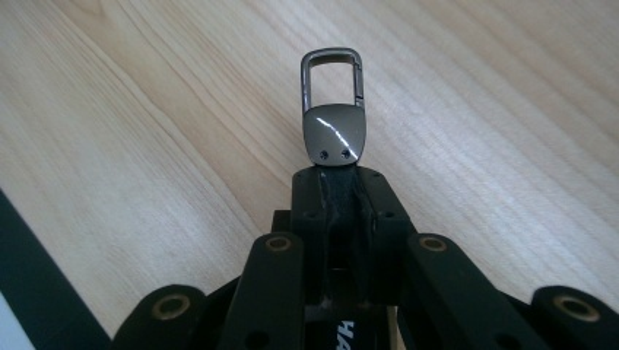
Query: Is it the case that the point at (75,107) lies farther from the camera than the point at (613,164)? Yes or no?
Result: Yes.
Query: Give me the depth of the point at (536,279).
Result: 0.128 meters.
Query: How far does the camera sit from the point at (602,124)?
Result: 0.130 meters.
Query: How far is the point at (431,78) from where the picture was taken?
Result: 0.140 meters.
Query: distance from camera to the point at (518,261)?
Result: 0.130 meters.
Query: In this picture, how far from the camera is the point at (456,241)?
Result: 0.133 meters.
